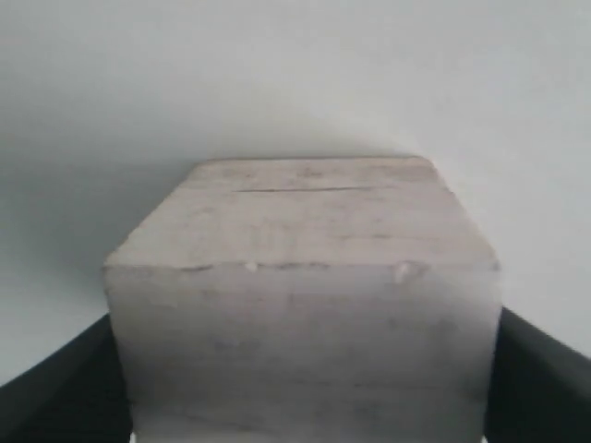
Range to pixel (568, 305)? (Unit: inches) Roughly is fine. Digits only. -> 7
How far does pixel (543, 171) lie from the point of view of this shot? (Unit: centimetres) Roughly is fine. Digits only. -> 15
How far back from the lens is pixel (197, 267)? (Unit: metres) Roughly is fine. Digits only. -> 0.09
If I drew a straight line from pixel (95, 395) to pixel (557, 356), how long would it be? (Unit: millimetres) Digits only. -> 89
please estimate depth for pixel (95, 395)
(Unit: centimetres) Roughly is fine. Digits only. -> 9
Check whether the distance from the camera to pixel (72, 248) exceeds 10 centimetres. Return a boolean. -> True
